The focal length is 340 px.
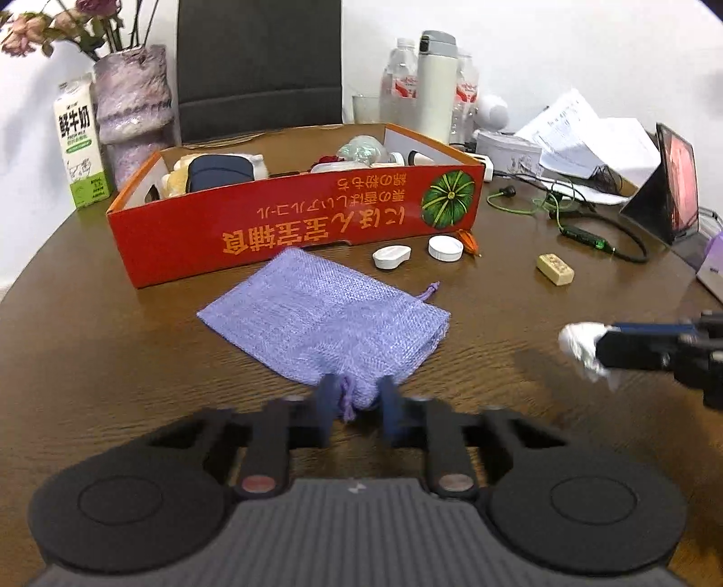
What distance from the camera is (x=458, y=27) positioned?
49.4 centimetres

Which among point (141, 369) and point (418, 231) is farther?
point (418, 231)

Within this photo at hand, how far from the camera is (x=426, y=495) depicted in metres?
0.056

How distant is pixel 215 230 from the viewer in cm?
23.3

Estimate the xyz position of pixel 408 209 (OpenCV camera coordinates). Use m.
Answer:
(0.043, -0.081, 0.283)

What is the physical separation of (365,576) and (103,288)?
0.313 metres

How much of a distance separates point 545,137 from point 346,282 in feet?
2.258

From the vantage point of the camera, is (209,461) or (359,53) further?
(359,53)

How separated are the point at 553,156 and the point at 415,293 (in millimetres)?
629

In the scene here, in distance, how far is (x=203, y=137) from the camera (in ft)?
1.413

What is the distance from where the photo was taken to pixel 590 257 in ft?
0.985

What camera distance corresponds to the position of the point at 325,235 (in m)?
0.273

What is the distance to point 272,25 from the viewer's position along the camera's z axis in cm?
35.7

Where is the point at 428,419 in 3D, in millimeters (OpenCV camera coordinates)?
(20, 33, 91)

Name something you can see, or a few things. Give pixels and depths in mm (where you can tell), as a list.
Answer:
- purple cloth pouch [326, 321]: 205 mm
- milk carton [81, 148]
- beige block [555, 269]: 255 mm
- red cardboard box [288, 230]: 256 mm
- white case [391, 258]: 252 mm
- white lid [445, 248]: 276 mm

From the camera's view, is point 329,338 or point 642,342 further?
point 329,338

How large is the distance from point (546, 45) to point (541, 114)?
188mm

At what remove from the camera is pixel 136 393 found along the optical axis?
0.162 m
